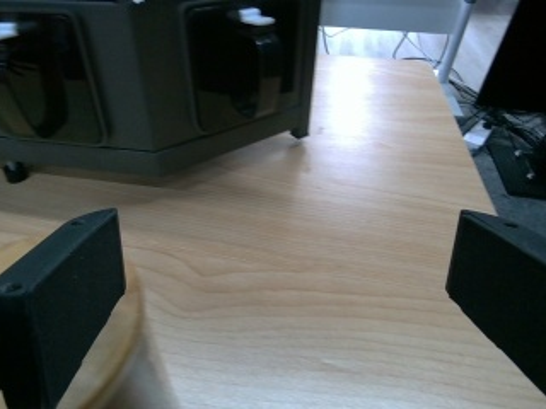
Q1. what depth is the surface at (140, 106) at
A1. Roughly 22.0 cm.

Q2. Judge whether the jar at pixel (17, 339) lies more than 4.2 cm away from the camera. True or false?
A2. true

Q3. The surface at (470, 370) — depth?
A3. 18.6 cm from the camera.

